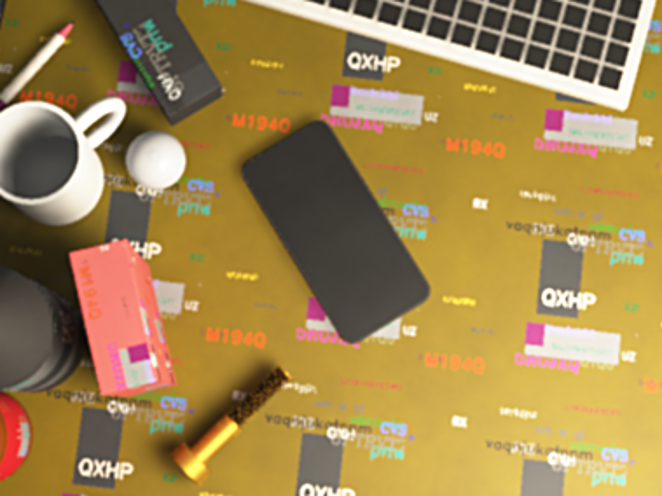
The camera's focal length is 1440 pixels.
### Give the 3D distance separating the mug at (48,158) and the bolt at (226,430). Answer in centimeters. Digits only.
24.2

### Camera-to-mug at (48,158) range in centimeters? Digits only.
106.8

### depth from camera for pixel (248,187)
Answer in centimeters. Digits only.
107.0

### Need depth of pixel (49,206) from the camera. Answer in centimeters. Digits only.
97.9

